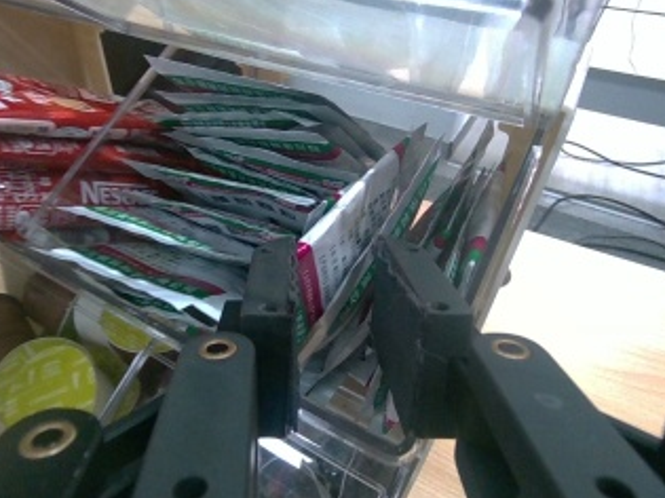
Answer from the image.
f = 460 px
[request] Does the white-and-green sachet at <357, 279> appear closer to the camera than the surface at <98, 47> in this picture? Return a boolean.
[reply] true
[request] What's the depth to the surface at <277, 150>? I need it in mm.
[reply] Estimated at 158 mm.
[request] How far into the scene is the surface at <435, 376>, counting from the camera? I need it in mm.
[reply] Estimated at 77 mm.
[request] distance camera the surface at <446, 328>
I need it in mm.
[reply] 75 mm or so.
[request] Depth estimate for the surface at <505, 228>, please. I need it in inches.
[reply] Roughly 4.8 in.
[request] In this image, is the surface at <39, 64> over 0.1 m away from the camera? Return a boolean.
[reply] true
